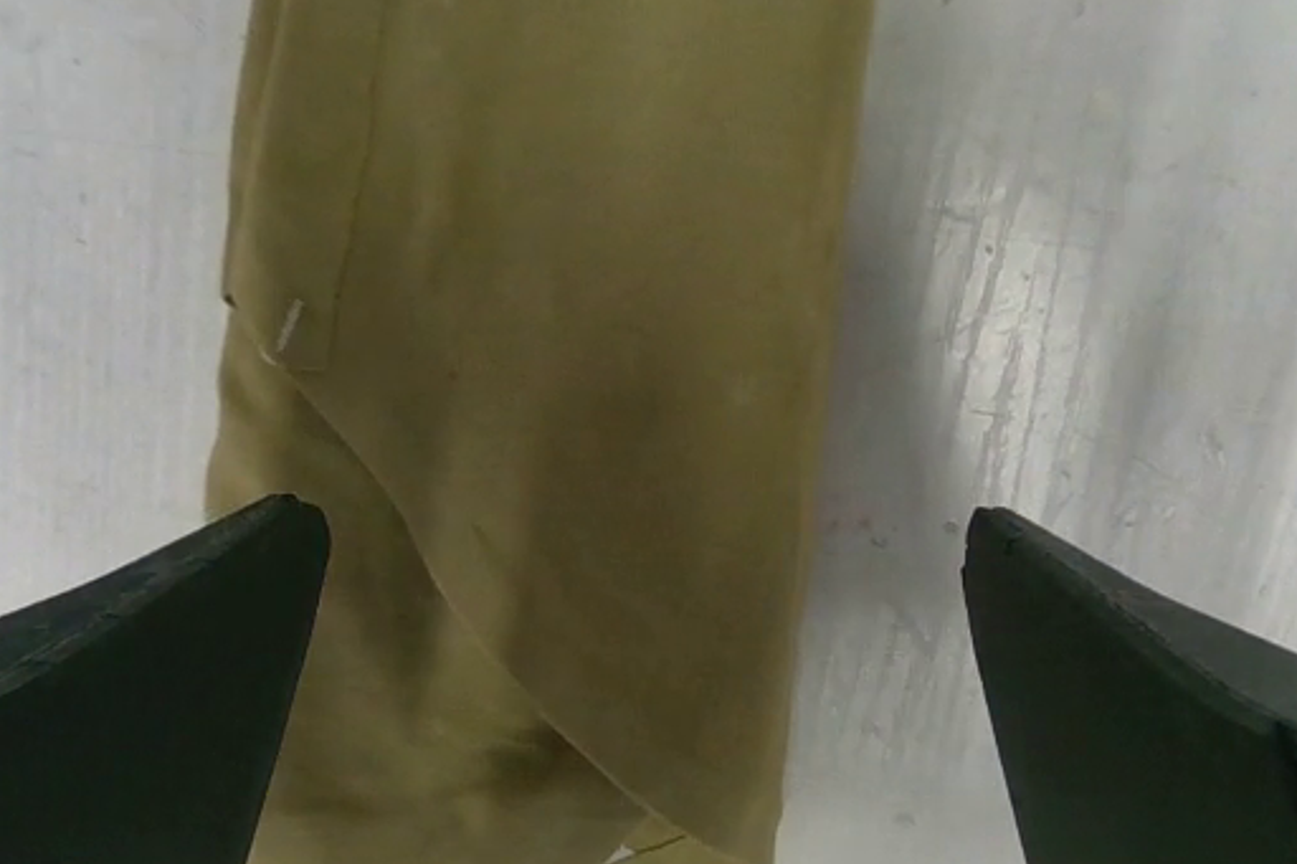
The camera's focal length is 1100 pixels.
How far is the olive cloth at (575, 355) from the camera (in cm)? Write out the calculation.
Real size ≈ 8.5 cm
Opposite edges: (235, 315), (824, 385)
Apparent size = √((824 - 235)² + (385 - 315)²) = 593 px
Depth = focal length · real size / apparent size = 1100 · 8.5 / 593 = 15.8 cm
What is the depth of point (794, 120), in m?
0.16
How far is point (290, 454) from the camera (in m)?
0.16
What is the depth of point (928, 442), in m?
0.17
